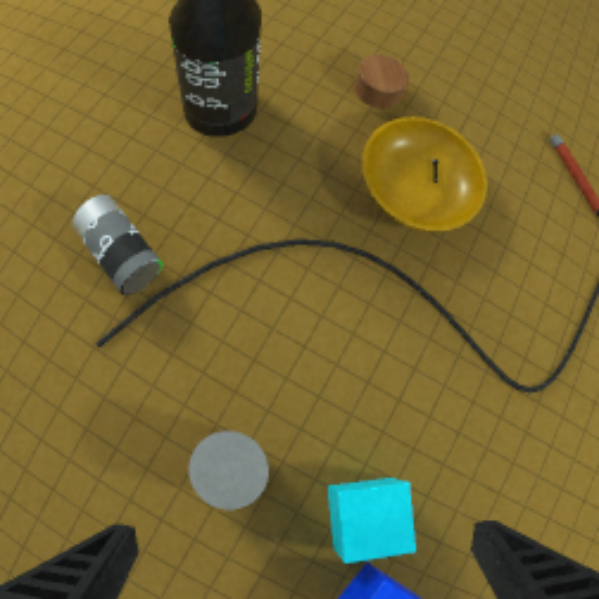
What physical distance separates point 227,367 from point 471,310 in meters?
0.173

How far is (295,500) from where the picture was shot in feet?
0.990

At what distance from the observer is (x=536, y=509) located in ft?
1.021

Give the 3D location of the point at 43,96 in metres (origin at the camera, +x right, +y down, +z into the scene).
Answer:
(-0.211, -0.169, 0.365)

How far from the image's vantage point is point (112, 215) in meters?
0.310

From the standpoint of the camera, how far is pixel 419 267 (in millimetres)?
351

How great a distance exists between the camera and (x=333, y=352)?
32.9 cm

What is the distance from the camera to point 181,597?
278 millimetres

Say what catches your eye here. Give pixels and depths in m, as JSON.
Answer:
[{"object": "bowl", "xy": [412, 174], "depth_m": 0.367}, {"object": "cylinder", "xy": [229, 469], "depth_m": 0.254}, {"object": "battery", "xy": [117, 246], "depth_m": 0.302}, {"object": "bottle", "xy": [217, 43], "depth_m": 0.270}, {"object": "block", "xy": [371, 519], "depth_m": 0.263}]

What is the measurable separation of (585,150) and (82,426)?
464 mm

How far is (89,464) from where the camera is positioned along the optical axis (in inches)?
11.63

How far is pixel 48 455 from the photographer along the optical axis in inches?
11.58

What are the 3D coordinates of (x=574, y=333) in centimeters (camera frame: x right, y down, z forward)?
(20.8, 2.5, 34.9)
